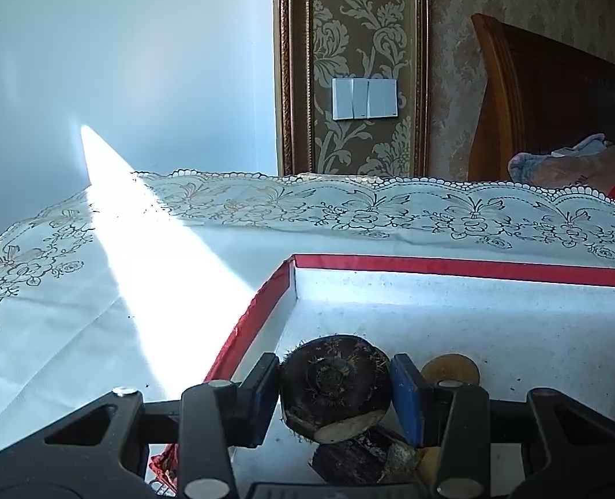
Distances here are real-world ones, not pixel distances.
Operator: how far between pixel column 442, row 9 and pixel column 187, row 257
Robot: They're about 39.0 inches apart.
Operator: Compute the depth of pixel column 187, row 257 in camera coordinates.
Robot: Somewhere near 14.8 inches.
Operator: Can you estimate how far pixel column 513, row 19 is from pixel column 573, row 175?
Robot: I get 22.9 inches.
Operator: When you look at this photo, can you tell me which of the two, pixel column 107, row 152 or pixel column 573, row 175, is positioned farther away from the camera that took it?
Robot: The farther one is pixel column 573, row 175.
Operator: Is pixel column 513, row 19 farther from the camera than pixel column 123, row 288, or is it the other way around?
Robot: Pixel column 513, row 19 is the more distant one.
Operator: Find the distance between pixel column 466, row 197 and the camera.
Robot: I'd say 20.1 inches.
